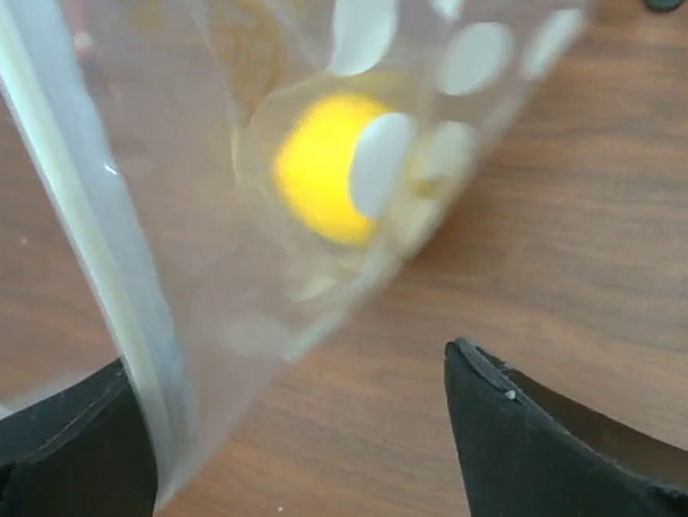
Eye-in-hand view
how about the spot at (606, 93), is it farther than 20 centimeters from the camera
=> yep
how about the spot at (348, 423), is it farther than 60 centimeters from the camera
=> nope
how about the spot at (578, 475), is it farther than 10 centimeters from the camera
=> nope
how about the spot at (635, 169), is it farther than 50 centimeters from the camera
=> nope
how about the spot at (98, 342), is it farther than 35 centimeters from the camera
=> yep
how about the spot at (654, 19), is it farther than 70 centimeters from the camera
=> nope
